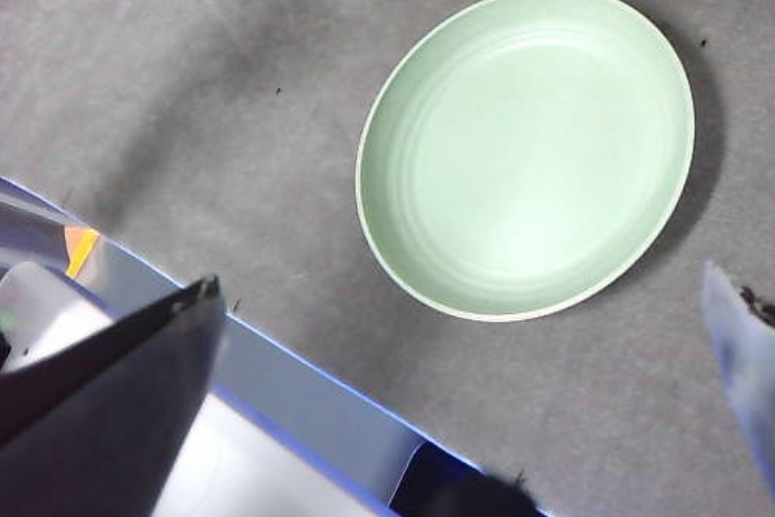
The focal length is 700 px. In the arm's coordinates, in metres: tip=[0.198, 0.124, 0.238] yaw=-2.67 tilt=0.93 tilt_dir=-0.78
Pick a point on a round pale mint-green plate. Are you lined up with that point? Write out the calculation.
Round pale mint-green plate: at (526, 146)
Where the gripper would land if lowered vertically: (661, 436)
Offset right in the picture ≈ -0.055 m
Offset up in the picture ≈ 0.155 m
Picture right, in the arm's axes = (cos(yaw), sin(yaw)) = (cos(-2.67), sin(-2.67)) = (-0.891, -0.454)
Picture up, in the arm's axes = (-sin(yaw), cos(yaw)) = (0.454, -0.891)
Move = offset right · picture right + offset up · picture up = -0.055 · (-0.891, -0.454) + 0.155 · (0.454, -0.891) = (0.119, -0.113) m
New position = tip + move = (0.198, 0.124) + (0.119, -0.113) = (0.317, 0.011) m
Length of the move = √(0.119² + (-0.113)²) = 0.164 m
Lined up (within 0.02 m)? 0.164 ≥ 0.02, so no
